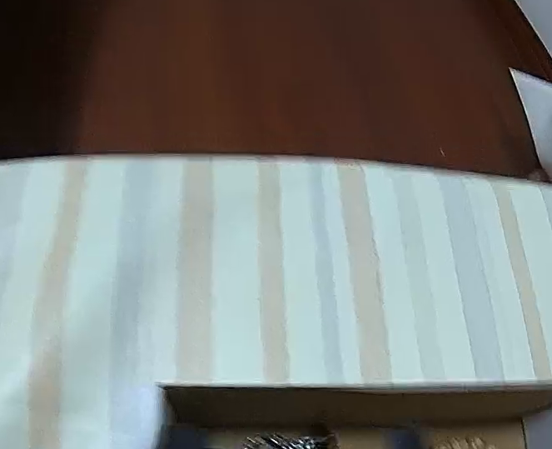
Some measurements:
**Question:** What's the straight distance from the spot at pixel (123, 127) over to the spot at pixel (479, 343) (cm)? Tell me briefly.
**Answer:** From the spot at pixel (123, 127) to the spot at pixel (479, 343) it is 73.3 centimeters.

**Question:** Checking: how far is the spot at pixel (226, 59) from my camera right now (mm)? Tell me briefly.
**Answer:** From where the picture was taken, the spot at pixel (226, 59) is about 949 millimeters away.

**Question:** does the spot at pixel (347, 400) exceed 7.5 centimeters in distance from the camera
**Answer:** Yes.

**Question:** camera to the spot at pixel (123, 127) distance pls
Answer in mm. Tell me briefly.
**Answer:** The spot at pixel (123, 127) lies at roughly 835 millimeters from the camera.

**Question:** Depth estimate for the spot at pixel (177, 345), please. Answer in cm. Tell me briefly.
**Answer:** The spot at pixel (177, 345) is at a depth of 21.7 centimeters.

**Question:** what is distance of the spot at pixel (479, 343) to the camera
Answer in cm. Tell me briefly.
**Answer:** The distance between the lens and the spot at pixel (479, 343) is 24.0 centimeters.

